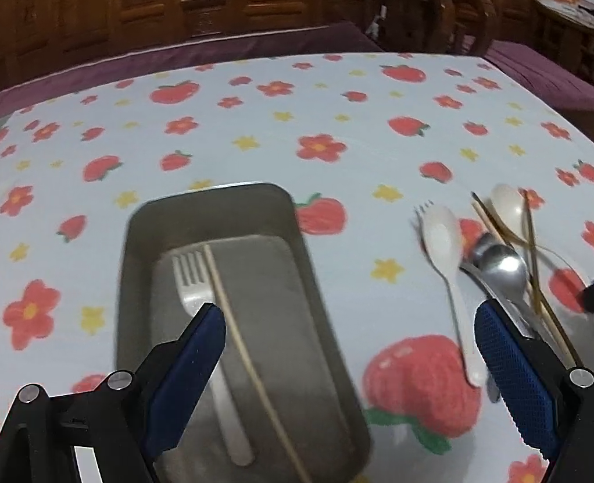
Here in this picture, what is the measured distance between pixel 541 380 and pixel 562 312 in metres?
0.23

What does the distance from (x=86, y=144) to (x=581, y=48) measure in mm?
1570

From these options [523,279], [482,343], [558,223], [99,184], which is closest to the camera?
[482,343]

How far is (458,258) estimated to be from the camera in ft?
0.88

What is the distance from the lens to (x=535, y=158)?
37.8 centimetres

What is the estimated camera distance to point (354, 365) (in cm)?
22.3

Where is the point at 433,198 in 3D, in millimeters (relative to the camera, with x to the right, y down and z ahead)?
(132, -41, 328)

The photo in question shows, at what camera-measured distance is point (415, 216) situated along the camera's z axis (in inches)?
12.30

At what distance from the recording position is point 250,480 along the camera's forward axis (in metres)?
0.17

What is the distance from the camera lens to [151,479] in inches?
1.98

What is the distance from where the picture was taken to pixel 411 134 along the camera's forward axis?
40.7 centimetres

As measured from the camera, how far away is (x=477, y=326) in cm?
10.9

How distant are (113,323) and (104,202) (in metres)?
0.15

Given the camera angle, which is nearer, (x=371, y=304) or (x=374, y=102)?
(x=371, y=304)

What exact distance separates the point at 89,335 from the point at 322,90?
43.5 centimetres

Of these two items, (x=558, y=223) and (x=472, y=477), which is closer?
(x=472, y=477)

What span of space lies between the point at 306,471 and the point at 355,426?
0.04m

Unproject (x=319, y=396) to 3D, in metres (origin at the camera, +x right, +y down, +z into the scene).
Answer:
(0.012, 0.097, 0.209)

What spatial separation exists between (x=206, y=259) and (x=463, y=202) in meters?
0.24

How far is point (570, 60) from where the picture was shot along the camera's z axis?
0.97 meters

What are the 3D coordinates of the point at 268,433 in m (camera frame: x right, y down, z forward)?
(-0.020, 0.115, 0.193)

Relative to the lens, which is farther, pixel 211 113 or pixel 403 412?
pixel 211 113

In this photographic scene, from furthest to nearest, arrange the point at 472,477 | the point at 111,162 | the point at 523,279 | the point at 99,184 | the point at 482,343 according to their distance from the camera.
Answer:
the point at 111,162 > the point at 99,184 > the point at 523,279 > the point at 472,477 > the point at 482,343
